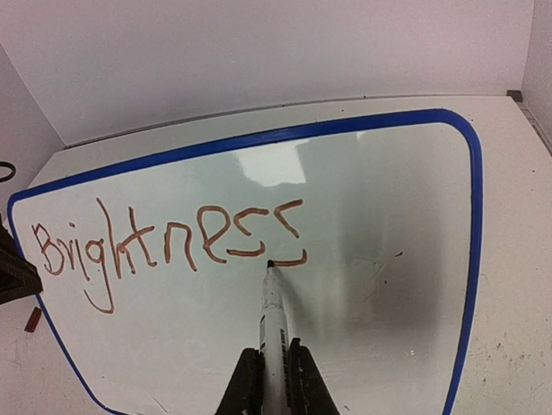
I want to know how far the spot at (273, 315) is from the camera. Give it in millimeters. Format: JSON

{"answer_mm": 110}

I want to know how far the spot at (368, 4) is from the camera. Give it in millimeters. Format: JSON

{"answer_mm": 396}

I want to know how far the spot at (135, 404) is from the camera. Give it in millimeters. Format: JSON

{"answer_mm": 205}

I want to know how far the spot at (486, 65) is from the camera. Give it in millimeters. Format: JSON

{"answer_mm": 410}

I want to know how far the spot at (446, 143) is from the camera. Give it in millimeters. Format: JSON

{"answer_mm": 115}

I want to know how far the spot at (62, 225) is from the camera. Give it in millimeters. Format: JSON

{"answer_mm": 167}

